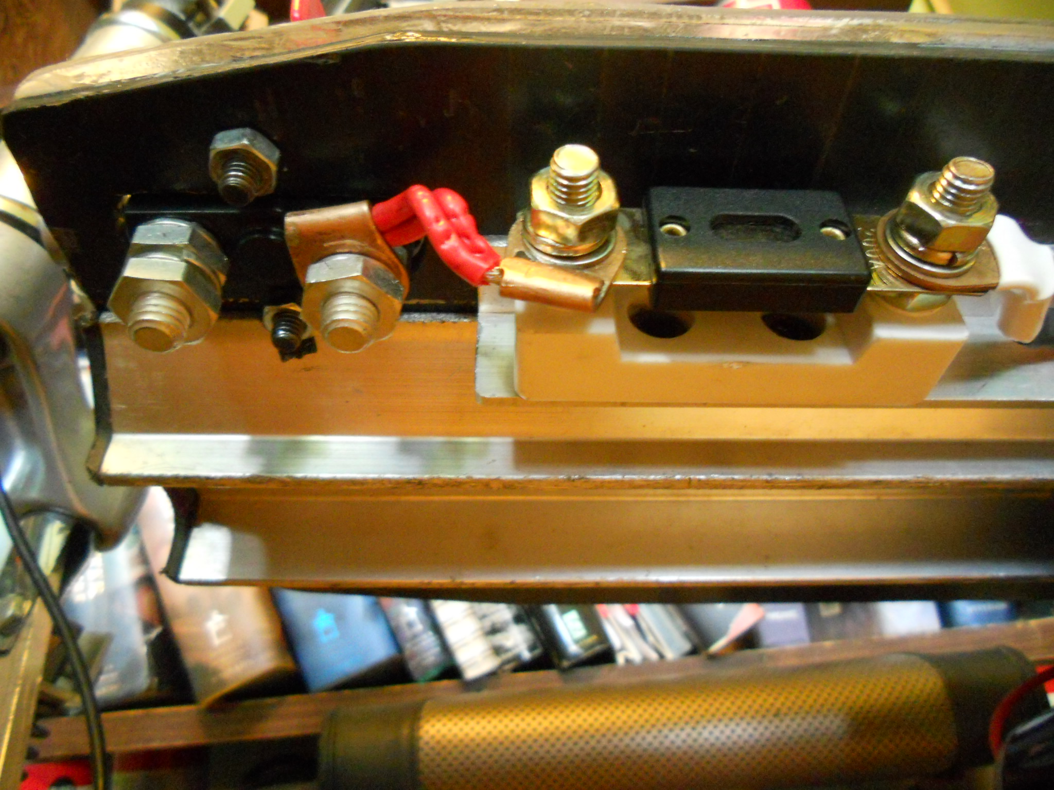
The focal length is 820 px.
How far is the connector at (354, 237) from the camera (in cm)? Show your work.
Edge pixels: (293, 264), (403, 265)
Real size ≈ 2.0 cm
Size in the image = sqrt((403 - 293)^2 + (265 - 264)^2) = 110 px
Distance from the camera = focal length * real size / size in the image = 820 * 2.0 / 110 = 14.9 cm
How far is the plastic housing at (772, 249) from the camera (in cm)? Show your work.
Edge pixels: (652, 248), (864, 253)
Real size ≈ 3.6 cm
Size in the image = sqrt((864 - 652)^2 + (253 - 248)^2) = 212 px
Distance from the camera = focal length * real size / size in the image = 820 * 3.6 / 212 = 13.9 cm
